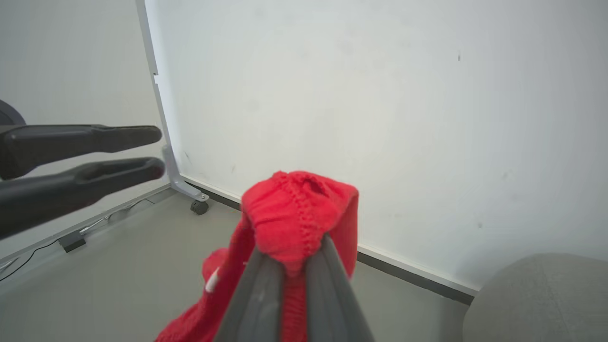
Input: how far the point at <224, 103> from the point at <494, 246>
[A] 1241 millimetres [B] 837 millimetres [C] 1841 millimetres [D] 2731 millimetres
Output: [B] 837 millimetres
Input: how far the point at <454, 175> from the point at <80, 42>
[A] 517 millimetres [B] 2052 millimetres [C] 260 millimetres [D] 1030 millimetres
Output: [D] 1030 millimetres
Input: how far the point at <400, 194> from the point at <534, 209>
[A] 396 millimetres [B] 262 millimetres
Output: [B] 262 millimetres
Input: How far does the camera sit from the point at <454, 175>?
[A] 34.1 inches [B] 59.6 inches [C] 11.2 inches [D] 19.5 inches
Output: [D] 19.5 inches
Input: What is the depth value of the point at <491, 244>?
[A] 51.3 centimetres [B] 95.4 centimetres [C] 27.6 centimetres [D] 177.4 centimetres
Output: [A] 51.3 centimetres
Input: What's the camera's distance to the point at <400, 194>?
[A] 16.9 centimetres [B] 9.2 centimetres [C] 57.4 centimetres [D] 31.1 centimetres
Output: [C] 57.4 centimetres
